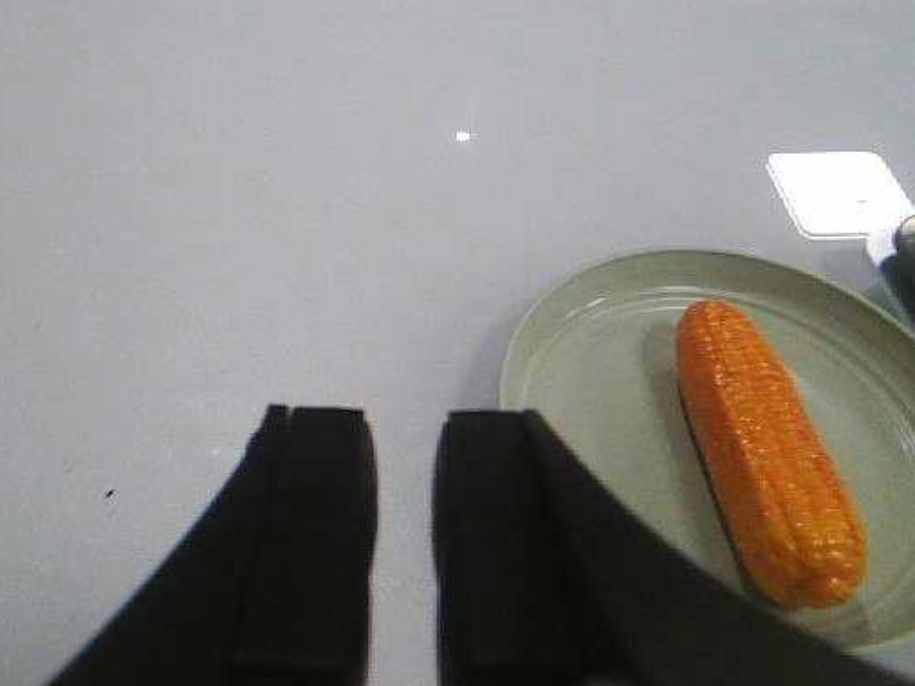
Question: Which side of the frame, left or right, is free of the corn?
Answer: left

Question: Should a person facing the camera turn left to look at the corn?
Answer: yes

